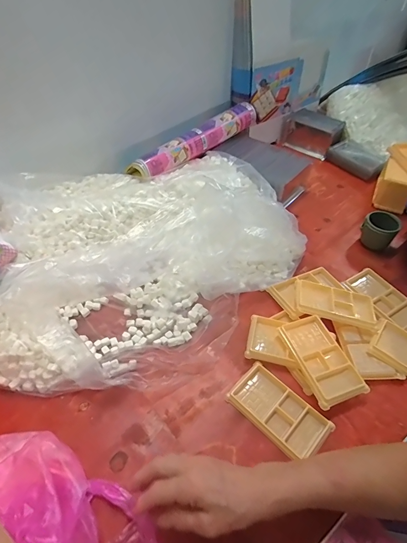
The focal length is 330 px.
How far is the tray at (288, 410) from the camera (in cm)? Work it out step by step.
Edges: (239, 380), (320, 448)
Actual span ≈ 15.2 cm
Span in the image = √((320 − 239)² + (448 − 380)²) = 106 px
Depth = focal length × actual span / span in the image = 330 × 15.2 / 106 = 47.3 cm
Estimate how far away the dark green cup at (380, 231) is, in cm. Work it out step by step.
Edges: (360, 228), (401, 228)
Actual span ≈ 8.7 cm
Span in the image = 401 − 360 = 41 px
Depth = focal length × actual span / span in the image = 330 × 8.7 / 41 = 70.0 cm
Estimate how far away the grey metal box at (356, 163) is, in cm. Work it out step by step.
Edges: (329, 148), (381, 171)
Actual span ≈ 15.7 cm
Span in the image = √((381 − 329)² + (171 − 148)²) = 57 px
Depth = focal length × actual span / span in the image = 330 × 15.7 / 57 = 90.9 cm
